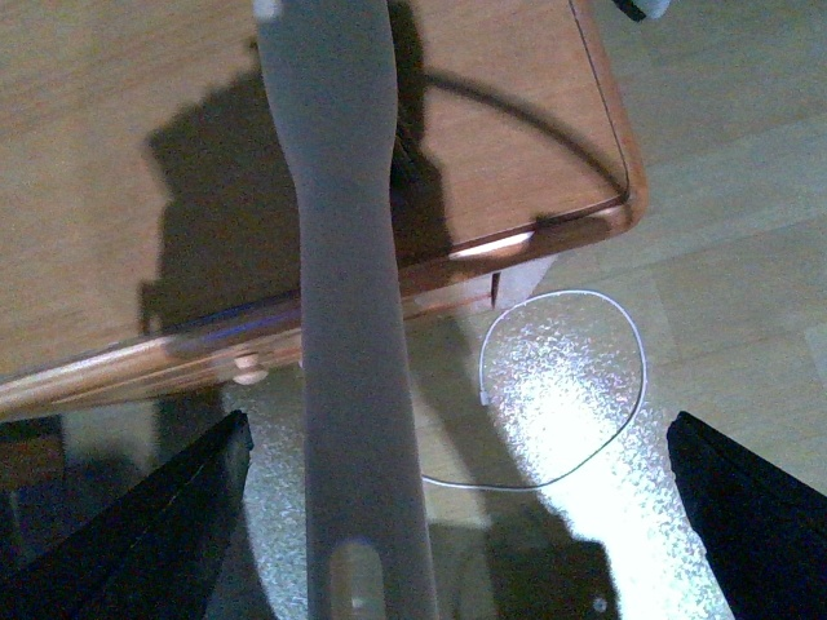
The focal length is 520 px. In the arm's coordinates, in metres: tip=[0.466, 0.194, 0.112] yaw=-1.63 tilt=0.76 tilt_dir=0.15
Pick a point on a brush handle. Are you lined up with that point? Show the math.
Brush handle: at (343, 324)
Going straight down, the gripper lands at: (502, 429)
Offset right in the picture ≈ -0.022 m
Offset up in the picture ≈ 0.022 m
Picture right, in the arm's axes = (cos(yaw), sin(yaw)) = (cos(-1.63), sin(-1.63)) = (-0.059, -0.998)
Picture up, in the arm's axes = (-sin(yaw), cos(yaw)) = (0.998, -0.059)
Move = offset right · picture right + offset up · picture up = -0.022 · (-0.059, -0.998) + 0.022 · (0.998, -0.059) = (0.023, 0.021) m
Target = tip + move = (0.466, 0.194) + (0.023, 0.021) = (0.489, 0.215) m
Distance to move = √(0.023² + 0.021²) = 0.031 m
Lined up (within 0.02 m)? 0.031 ≥ 0.02, so no
